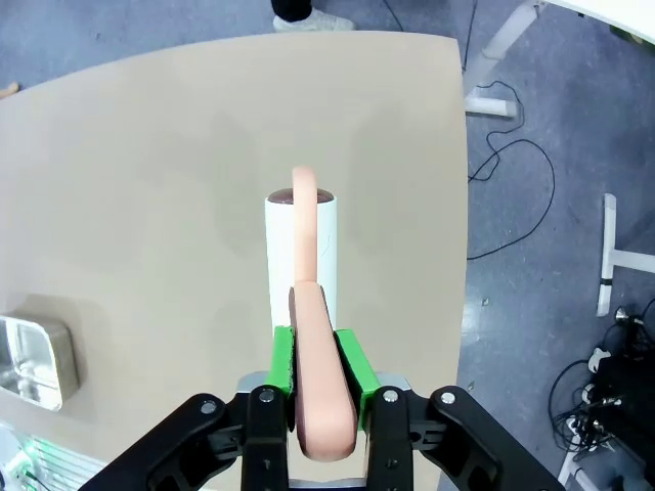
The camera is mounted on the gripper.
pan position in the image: (36,358)
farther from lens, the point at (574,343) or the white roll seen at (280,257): The point at (574,343).
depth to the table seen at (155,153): 0.404 m.
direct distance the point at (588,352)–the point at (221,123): 1.474 m.
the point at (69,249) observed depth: 0.422 m.
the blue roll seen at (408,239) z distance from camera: Not visible.
